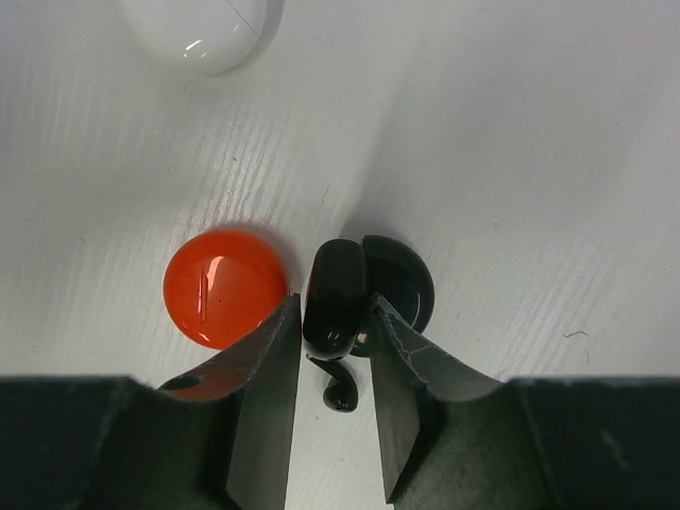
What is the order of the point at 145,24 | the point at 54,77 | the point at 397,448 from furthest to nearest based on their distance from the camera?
the point at 54,77, the point at 145,24, the point at 397,448

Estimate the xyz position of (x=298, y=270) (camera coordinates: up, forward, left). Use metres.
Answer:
(-0.006, 0.174, 0.018)

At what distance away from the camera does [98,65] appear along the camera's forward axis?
157 millimetres

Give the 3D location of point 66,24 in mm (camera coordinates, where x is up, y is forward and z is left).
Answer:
(87, 154, 102)

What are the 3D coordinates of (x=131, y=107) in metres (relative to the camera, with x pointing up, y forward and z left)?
(0.058, 0.160, 0.081)

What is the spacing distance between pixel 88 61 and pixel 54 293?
9.8cm

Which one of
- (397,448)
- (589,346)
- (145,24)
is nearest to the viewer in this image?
(397,448)

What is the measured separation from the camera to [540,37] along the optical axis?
0.492 ft

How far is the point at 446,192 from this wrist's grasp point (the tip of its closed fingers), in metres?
0.063

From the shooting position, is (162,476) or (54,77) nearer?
(162,476)

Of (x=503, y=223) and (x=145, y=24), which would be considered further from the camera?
(x=503, y=223)

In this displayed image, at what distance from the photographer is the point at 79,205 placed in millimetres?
170

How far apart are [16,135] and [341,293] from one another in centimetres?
14.5

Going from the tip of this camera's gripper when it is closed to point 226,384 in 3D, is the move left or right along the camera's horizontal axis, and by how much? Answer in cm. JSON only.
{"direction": "left", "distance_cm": 1.8}

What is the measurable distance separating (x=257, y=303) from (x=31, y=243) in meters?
0.104

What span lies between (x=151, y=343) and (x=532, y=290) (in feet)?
0.549

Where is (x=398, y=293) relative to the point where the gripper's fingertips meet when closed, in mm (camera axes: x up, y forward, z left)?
(3, 8, -24)

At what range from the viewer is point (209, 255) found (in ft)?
0.506

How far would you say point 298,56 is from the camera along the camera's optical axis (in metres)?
0.154

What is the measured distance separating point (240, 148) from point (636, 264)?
0.168 m

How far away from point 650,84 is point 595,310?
9.0cm

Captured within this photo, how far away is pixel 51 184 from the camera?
168 millimetres

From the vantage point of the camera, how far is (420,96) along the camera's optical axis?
0.156m

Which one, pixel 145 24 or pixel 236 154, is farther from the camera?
pixel 236 154

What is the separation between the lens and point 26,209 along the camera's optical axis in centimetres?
17.1

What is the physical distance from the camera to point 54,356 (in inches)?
7.37

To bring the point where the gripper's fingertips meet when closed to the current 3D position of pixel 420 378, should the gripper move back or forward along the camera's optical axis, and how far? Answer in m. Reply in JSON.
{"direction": "back", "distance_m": 0.073}
